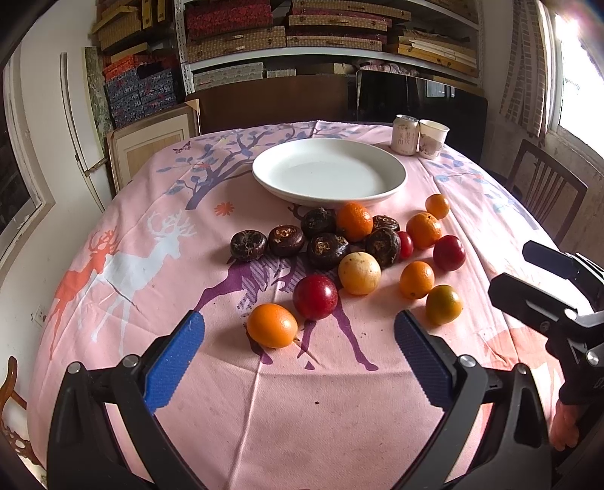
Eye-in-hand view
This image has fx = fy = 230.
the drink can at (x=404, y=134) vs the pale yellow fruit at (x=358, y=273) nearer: The pale yellow fruit.
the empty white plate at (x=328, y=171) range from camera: 39.7 cm.
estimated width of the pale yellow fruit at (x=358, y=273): 4.0 cm.
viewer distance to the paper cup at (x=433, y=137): 41.5 cm.
